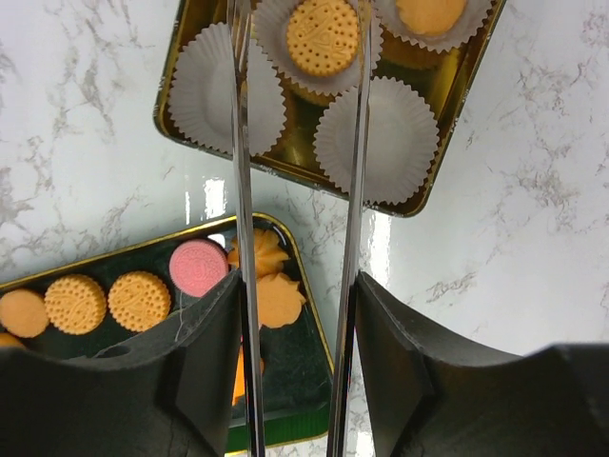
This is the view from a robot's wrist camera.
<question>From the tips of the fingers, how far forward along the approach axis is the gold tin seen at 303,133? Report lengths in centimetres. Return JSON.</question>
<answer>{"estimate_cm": 12.2}</answer>
